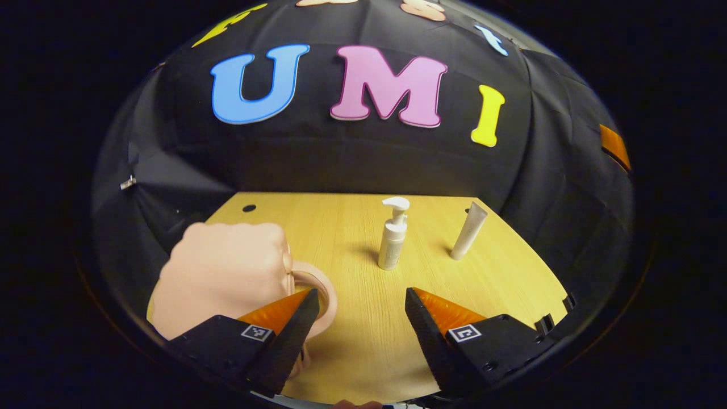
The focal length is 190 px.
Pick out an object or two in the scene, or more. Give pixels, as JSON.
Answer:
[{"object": "wooden table", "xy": [363, 352]}, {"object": "pink suitcase", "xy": [221, 272]}, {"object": "rounded ring-like handle", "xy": [324, 290]}]

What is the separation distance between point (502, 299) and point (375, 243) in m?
0.357

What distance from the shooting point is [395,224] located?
0.335 metres

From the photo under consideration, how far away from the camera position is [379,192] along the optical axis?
2.205 feet

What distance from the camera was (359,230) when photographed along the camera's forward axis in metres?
0.505

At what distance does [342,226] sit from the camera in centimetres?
51.6

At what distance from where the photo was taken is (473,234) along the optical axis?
0.363 meters

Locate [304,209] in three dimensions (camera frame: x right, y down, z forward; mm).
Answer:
(-206, 3, 575)

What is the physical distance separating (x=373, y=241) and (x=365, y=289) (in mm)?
164

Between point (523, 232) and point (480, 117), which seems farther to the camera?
point (523, 232)

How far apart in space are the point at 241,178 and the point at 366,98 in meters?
0.543

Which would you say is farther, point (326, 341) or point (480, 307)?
point (480, 307)

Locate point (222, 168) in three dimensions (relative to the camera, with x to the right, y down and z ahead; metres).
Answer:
(-0.551, -0.171, 0.520)

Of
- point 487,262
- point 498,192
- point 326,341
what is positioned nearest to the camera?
point 326,341

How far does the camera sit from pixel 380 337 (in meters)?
0.234

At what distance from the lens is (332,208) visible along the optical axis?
0.592 m

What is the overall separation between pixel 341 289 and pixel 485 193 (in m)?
0.784

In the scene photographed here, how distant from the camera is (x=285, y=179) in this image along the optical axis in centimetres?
59.9
